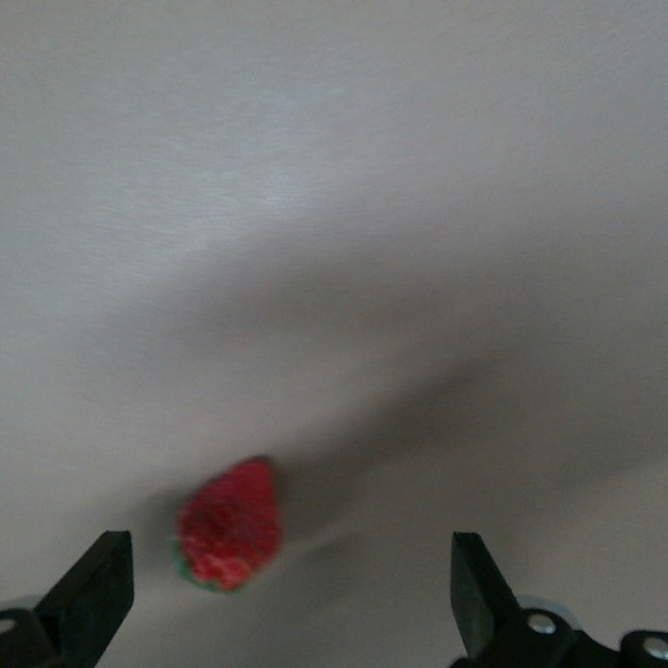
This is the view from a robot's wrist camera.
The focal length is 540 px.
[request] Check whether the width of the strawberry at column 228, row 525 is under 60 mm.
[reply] yep
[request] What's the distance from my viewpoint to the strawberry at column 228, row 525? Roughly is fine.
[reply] 15 cm
